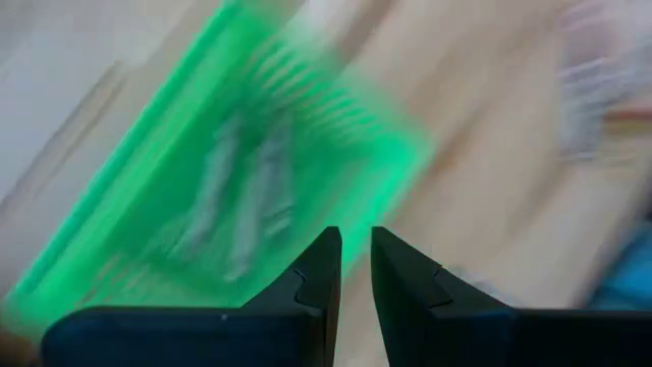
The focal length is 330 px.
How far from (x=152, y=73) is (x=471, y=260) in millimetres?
261

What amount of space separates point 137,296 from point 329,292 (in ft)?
0.529

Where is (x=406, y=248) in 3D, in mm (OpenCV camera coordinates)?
(21, 16, 86)

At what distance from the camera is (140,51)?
0.170m

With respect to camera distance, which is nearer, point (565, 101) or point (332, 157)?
point (332, 157)

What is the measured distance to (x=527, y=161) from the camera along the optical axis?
273 mm

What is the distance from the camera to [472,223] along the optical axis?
0.264 m

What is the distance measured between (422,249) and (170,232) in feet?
0.575

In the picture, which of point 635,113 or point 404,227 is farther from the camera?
point 635,113

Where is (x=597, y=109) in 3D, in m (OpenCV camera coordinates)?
(0.240, -0.068, 0.291)

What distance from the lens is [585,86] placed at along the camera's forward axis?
281 mm

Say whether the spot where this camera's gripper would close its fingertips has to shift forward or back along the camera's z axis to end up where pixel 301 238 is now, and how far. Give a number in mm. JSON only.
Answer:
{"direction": "forward", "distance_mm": 104}

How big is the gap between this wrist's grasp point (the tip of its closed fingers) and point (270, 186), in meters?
0.104

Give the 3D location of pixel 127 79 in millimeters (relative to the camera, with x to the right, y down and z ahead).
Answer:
(-105, -56, 171)

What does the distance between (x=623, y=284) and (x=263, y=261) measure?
0.355 meters

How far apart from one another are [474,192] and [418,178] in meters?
0.054

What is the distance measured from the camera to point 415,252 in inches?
3.32

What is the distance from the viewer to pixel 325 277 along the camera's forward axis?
0.228 feet

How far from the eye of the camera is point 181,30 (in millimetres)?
175

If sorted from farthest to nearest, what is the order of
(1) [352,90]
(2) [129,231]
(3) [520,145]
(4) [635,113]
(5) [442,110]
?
(4) [635,113], (3) [520,145], (5) [442,110], (1) [352,90], (2) [129,231]

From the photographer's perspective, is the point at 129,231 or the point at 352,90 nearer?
the point at 129,231

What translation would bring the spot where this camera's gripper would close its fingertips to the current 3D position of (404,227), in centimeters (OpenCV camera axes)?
(4.6, 1.2, 13.3)

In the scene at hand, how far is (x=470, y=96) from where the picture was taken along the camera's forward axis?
0.799ft

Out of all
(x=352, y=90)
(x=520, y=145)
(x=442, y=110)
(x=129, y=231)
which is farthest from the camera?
(x=520, y=145)

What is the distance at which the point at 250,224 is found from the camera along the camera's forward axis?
20.0 cm

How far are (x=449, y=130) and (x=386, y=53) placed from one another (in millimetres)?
74

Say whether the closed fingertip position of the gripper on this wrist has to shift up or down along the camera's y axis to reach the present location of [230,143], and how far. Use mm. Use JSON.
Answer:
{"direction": "up", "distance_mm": 44}
